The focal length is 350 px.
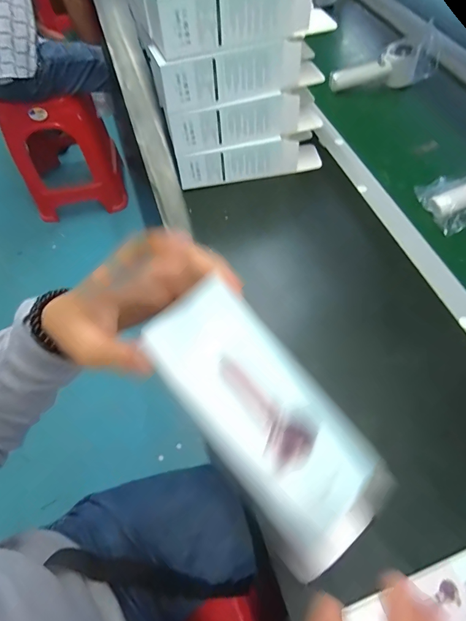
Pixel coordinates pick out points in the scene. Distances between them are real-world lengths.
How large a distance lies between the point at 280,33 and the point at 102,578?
67.4 centimetres

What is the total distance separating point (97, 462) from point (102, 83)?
4.167ft

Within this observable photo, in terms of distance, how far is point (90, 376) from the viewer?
527mm

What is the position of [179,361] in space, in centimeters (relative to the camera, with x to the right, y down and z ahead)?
(-3.1, 2.9, 19.8)

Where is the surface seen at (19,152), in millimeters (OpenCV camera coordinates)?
(-856, -633, 1397)

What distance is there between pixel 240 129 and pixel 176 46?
0.443 feet

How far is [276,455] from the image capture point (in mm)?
206

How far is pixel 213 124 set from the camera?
1.601ft

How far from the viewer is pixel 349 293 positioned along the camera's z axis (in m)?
0.813

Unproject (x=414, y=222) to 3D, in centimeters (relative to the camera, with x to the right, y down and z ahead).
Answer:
(28.0, -13.6, 53.7)

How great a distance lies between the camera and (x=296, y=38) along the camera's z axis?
17.66 inches

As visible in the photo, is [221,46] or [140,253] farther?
[221,46]

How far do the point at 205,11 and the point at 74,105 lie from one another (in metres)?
1.134

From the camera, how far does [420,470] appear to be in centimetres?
38.1

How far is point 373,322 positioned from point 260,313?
27.1 centimetres

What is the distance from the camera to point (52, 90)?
115.4 cm

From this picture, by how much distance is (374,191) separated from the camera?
54.8 centimetres

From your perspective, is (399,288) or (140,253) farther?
(399,288)

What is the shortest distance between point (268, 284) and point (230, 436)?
2.265 feet

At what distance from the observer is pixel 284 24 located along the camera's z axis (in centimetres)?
43.1

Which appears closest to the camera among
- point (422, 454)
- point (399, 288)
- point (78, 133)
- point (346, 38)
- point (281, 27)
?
point (422, 454)

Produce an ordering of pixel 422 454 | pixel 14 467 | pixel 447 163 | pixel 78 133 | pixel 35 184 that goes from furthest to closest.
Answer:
pixel 35 184 → pixel 78 133 → pixel 447 163 → pixel 14 467 → pixel 422 454

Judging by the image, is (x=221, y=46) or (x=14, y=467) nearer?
(x=221, y=46)
